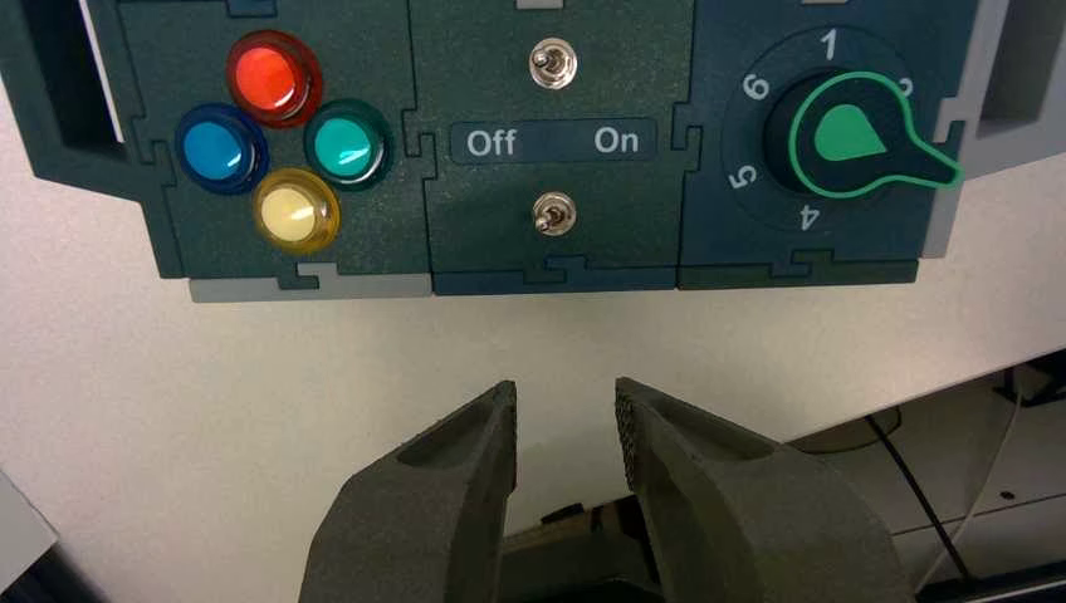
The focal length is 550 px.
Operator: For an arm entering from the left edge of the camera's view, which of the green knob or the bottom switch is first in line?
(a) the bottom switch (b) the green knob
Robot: (a)
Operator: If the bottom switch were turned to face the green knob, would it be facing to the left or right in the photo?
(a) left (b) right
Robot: (b)
